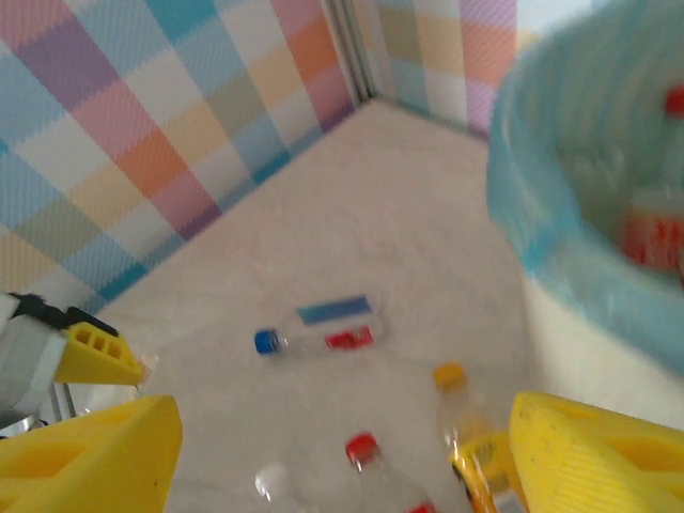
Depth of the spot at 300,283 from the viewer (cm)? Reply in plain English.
From the viewpoint of this photo, the spot at 300,283 is 59.1 centimetres away.

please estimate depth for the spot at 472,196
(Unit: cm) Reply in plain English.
The depth of the spot at 472,196 is 59.0 centimetres.

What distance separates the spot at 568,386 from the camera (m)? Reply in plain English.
The spot at 568,386 is at a depth of 0.277 metres.

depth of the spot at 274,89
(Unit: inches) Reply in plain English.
The camera is separated from the spot at 274,89 by 29.4 inches.

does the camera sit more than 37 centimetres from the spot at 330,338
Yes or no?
Yes.

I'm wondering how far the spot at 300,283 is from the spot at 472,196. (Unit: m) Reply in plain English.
Measured point to point, the spot at 472,196 and the spot at 300,283 are 0.272 metres apart.

